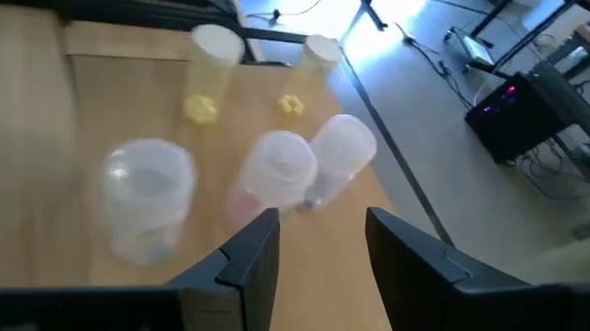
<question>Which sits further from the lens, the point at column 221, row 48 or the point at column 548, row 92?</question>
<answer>the point at column 548, row 92</answer>
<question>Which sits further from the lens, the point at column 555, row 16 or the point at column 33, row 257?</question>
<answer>the point at column 555, row 16</answer>
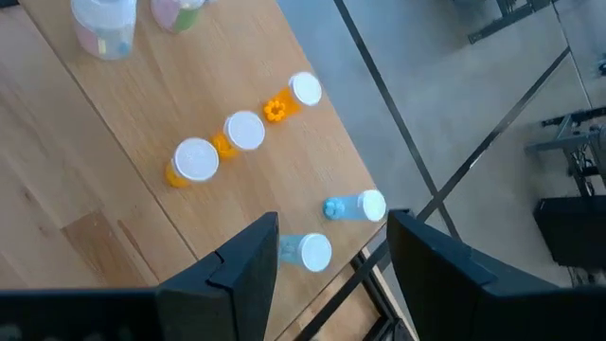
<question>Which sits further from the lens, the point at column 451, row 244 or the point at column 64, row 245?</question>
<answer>the point at column 64, row 245</answer>
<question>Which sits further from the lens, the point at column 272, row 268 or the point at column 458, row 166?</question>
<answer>the point at column 458, row 166</answer>
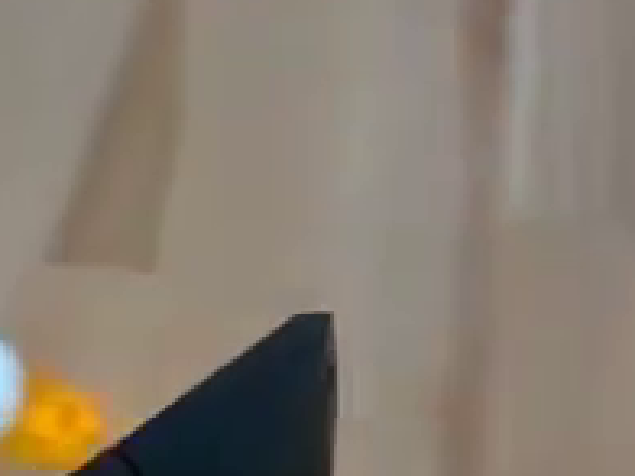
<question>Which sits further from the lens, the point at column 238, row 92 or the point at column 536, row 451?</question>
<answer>the point at column 238, row 92</answer>
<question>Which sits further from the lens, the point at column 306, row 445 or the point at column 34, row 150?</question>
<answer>the point at column 34, row 150</answer>
